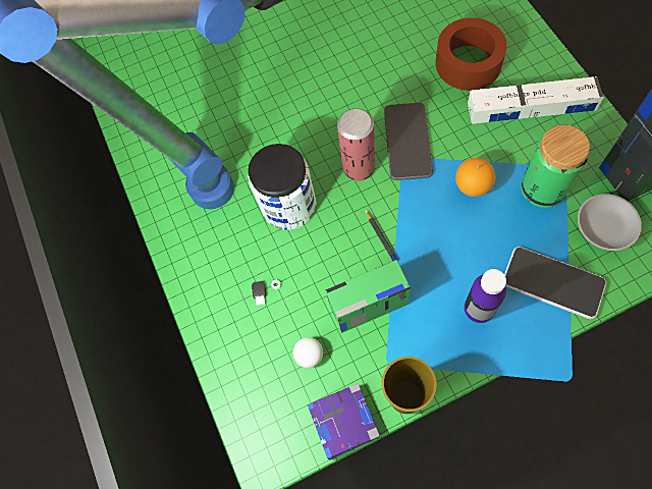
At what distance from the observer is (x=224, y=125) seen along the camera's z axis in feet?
3.427

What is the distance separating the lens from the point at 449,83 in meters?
1.029

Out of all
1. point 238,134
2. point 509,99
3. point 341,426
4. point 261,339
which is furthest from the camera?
point 238,134

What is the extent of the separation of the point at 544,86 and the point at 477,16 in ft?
0.678

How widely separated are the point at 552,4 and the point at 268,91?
152.1 centimetres

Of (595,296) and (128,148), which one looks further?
(128,148)

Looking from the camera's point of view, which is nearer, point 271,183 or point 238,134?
point 271,183

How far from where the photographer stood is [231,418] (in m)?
0.859

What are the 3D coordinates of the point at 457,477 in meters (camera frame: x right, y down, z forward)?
(0.348, 0.614, 1.582)

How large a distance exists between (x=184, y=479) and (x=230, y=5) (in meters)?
0.681

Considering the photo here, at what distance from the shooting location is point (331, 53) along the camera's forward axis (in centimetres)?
108.2

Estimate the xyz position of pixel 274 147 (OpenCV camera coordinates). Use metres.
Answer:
(-0.074, -0.140, 0.873)

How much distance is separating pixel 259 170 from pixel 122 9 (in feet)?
1.013

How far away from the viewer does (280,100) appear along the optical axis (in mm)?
1054

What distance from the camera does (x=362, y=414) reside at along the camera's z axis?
0.821m

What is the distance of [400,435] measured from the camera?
1635 mm

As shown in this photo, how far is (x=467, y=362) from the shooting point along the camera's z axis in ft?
2.811
